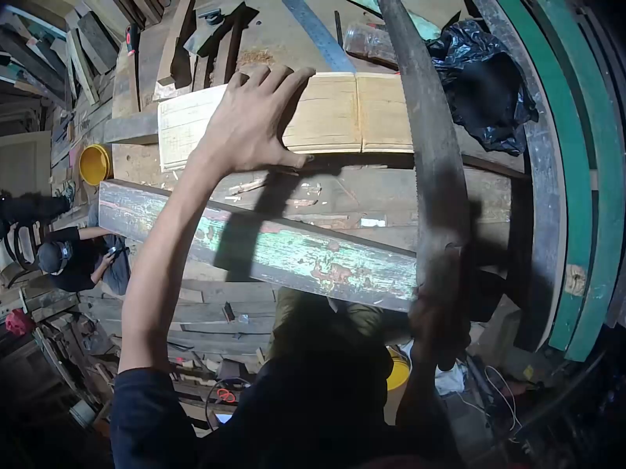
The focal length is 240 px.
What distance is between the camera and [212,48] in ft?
1.036

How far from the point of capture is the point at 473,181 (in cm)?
40.3

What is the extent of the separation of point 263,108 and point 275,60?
0.226 metres

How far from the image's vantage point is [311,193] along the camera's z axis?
0.418m

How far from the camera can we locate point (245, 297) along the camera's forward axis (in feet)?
4.583

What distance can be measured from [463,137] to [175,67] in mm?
521

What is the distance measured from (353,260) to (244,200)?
22.2 cm

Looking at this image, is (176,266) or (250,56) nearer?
(176,266)

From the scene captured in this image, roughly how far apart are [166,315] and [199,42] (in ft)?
1.461

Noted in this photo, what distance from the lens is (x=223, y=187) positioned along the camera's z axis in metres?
0.419

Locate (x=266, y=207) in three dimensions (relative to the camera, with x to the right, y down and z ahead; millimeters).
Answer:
(-85, -50, 430)

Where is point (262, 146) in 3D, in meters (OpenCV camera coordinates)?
(-0.055, -0.097, 0.249)

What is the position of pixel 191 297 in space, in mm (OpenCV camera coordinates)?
(-803, 424, 1410)

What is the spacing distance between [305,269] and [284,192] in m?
0.139

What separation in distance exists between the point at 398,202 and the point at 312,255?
189 millimetres

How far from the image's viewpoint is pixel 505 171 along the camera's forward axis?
0.301m

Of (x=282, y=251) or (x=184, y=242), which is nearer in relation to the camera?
(x=184, y=242)

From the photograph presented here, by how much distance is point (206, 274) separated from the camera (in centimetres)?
46.5

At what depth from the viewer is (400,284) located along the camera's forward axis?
1.343 feet

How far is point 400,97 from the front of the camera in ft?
0.818
